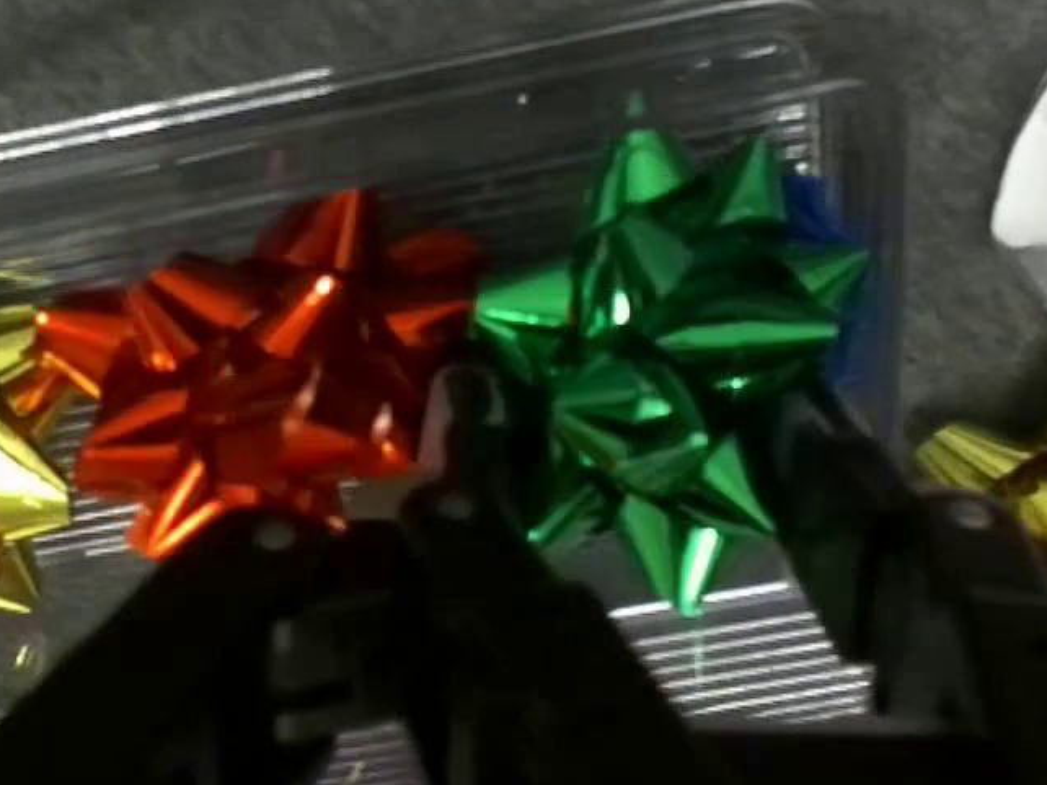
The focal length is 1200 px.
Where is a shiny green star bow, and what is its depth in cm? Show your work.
Pixel: (654, 338)
Opposite edges: (582, 536), (711, 169)
Size in the image = √((711 - 582)² + (536 - 169)²) = 389 px
Physical size ≈ 5.1 cm
Depth = focal length · physical size / size in the image = 1200 · 5.1 / 389 = 15.7 cm
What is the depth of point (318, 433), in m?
0.16
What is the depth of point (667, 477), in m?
0.15
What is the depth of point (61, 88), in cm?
17.6
